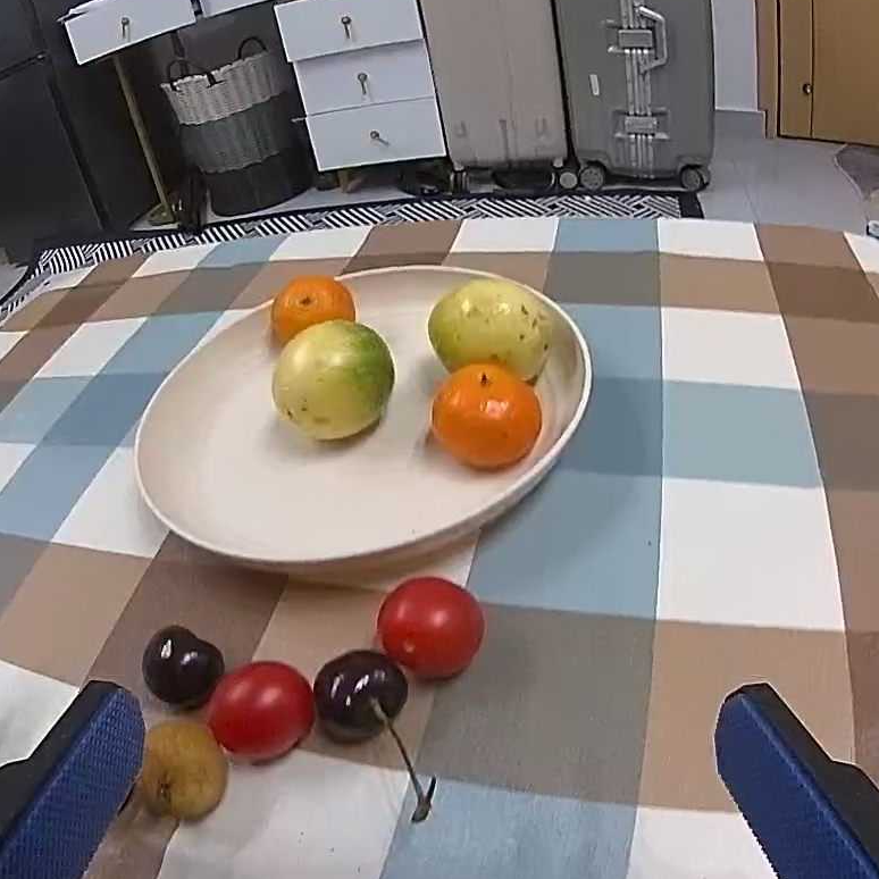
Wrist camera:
If the image were mistakenly rotated a full 360 degrees, which side of centre would the cream plate at (229,477) land on, left or right?
left
If an object at the centre and the cream plate at (229,477) were listed from right to left, would the cream plate at (229,477) be listed after or before the centre object?
after
Which way, left or right in the camera's view, would the dark cherry at (185,667) move if kicked on the side turned toward the red cherry tomato at (432,626)?
left
Imagine showing someone this image flipped left-to-right; which object would they see farther left, the dark cherry at (185,667) or the red cherry tomato at (432,626)?
the red cherry tomato
